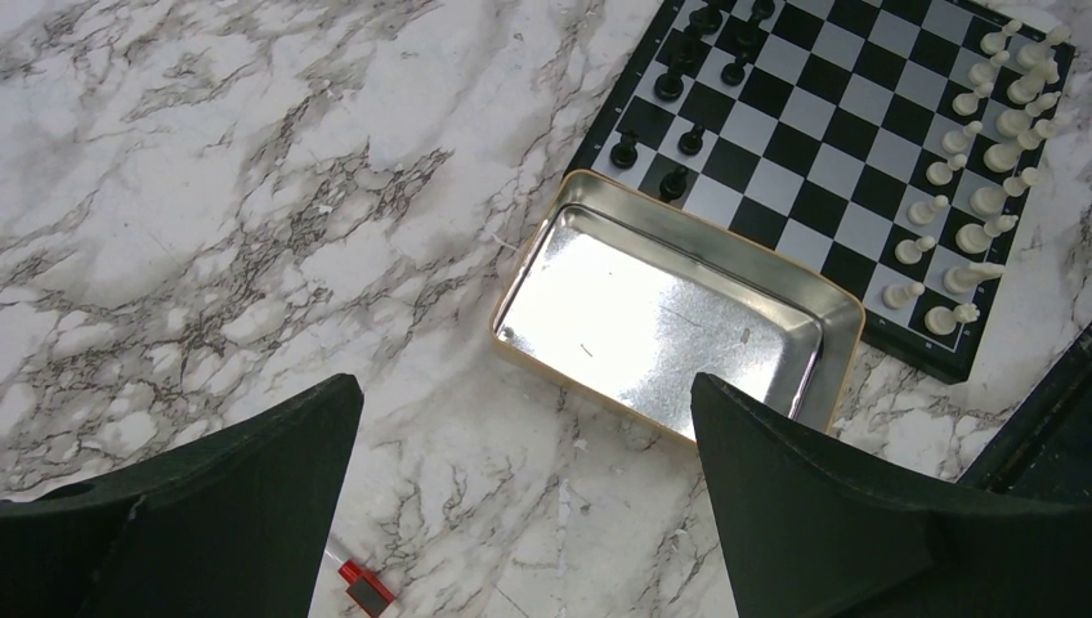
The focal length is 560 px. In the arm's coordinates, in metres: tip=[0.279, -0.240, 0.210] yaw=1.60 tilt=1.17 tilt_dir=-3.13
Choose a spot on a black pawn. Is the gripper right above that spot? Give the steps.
Black pawn: pixel (692, 138)
Going straight down, the gripper lands at: (522, 440)
Offset right in the picture ~ 0.107 m
Offset up in the picture ~ 0.190 m
Picture right, in the arm's axes = (cos(yaw), sin(yaw)) = (cos(1.60), sin(1.60)) = (-0.029, 1.000)
Picture up, in the arm's axes = (-sin(yaw), cos(yaw)) = (-1.000, -0.029)
Move = offset right * picture right + offset up * picture up = 0.107 * (-0.029, 1.000) + 0.190 * (-1.000, -0.029) = (-0.193, 0.101) m
New position = tip + move = (0.279, -0.240) + (-0.193, 0.101) = (0.086, -0.139) m
Distance to move = sqrt((-0.193)**2 + 0.101**2) = 0.218 m
Lined up (within 0.02 m)? 0.218 >= 0.02, so no
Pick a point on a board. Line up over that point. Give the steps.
Board: pixel (828, 128)
Going straight down, the gripper lands at: (522, 440)
Offset right in the picture ~ 0.205 m
Offset up in the picture ~ 0.207 m
Picture right, in the arm's axes = (cos(yaw), sin(yaw)) = (cos(1.60), sin(1.60)) = (-0.029, 1.000)
Picture up, in the arm's axes = (-sin(yaw), cos(yaw)) = (-1.000, -0.029)
Move = offset right * picture right + offset up * picture up = 0.205 * (-0.029, 1.000) + 0.207 * (-1.000, -0.029) = (-0.213, 0.199) m
New position = tip + move = (0.279, -0.240) + (-0.213, 0.199) = (0.066, -0.041) m
Distance to move = sqrt((-0.213)**2 + 0.199**2) = 0.291 m
Lined up before the move (within 0.02 m)? 0.291 >= 0.02, so no
